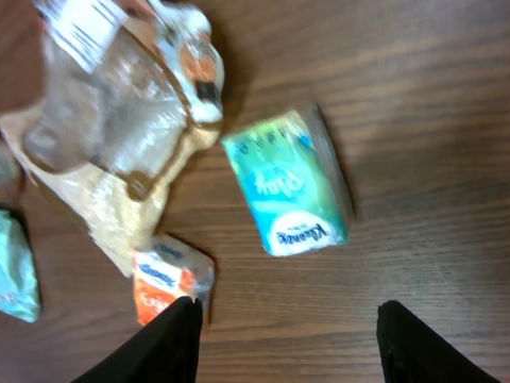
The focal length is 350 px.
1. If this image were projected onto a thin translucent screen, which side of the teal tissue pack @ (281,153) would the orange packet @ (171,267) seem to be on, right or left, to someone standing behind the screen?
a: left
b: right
b
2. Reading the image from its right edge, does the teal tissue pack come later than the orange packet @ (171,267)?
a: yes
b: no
b
